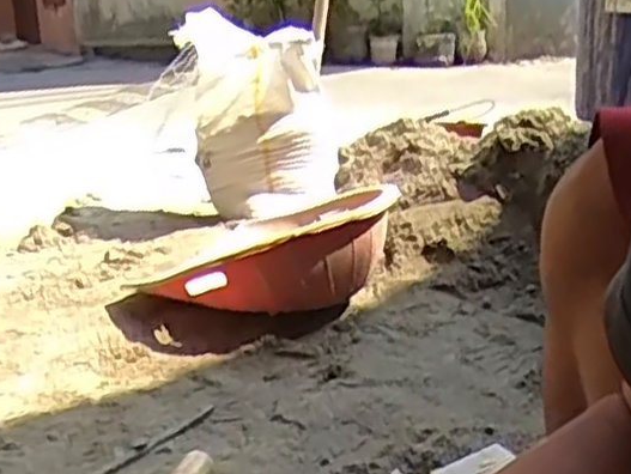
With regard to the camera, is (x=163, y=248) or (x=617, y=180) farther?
(x=163, y=248)

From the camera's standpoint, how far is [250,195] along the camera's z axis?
1.709 meters

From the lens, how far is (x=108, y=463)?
0.953 m

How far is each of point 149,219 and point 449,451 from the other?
102.3cm

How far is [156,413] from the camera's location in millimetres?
1079

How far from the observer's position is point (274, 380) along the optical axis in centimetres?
117.9

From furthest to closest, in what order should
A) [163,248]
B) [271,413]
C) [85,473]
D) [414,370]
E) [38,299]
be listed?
1. [163,248]
2. [38,299]
3. [414,370]
4. [271,413]
5. [85,473]

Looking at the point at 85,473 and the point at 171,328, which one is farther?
the point at 171,328

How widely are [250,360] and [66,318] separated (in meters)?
0.325

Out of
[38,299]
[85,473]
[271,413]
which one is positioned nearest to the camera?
[85,473]

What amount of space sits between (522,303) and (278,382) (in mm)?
439

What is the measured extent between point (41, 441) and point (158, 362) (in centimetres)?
24.3

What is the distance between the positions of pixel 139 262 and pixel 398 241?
46.2cm

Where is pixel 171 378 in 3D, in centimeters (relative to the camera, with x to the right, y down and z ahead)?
(-19.8, 19.6, 118.2)

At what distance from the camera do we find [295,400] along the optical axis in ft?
3.676

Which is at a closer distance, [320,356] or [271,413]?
[271,413]

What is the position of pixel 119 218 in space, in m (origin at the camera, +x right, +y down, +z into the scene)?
(-0.426, -0.040, 1.855)

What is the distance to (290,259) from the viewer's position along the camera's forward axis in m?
1.237

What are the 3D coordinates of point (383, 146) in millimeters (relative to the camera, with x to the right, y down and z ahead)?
(149, -198, 1903)

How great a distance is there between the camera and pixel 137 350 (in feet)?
4.139

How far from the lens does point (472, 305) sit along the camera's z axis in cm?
139.3

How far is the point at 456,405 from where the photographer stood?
111.4cm

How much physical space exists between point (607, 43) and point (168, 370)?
158.0 cm
